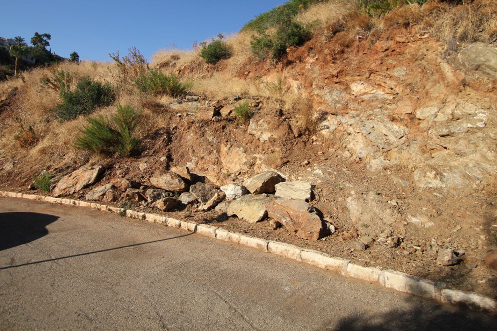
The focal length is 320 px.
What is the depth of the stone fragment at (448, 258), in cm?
477.3
